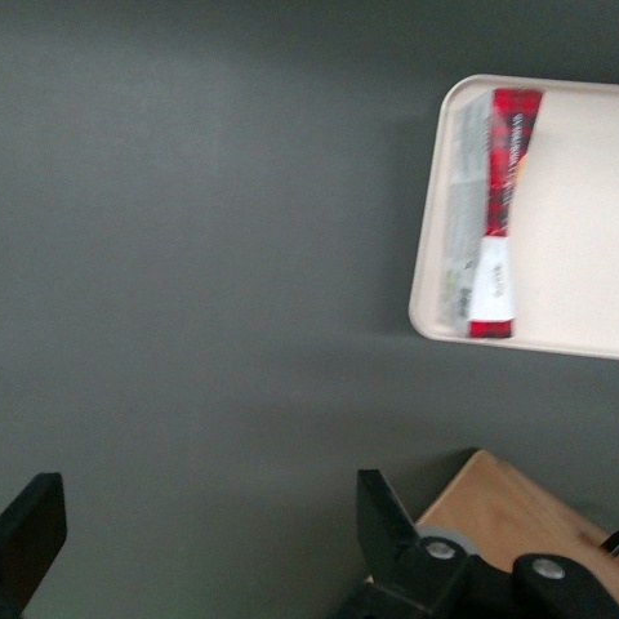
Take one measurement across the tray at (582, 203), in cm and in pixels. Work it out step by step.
Physical size ≈ 26.8 cm
Edge pixels: (529, 348), (550, 81)
Apparent size = √((550 − 529)² + (348 − 81)²) = 268 px
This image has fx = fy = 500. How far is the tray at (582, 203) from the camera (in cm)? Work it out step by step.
Depth = focal length × physical size ÷ apparent size = 500 × 26.8 ÷ 268 = 50.0 cm
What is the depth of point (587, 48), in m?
0.48
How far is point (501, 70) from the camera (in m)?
0.49
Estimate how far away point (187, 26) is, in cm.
49.9
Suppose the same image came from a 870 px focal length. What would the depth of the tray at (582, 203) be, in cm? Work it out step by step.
Depth = focal length × physical size ÷ apparent size = 870 × 26.8 ÷ 268 = 87.0 cm
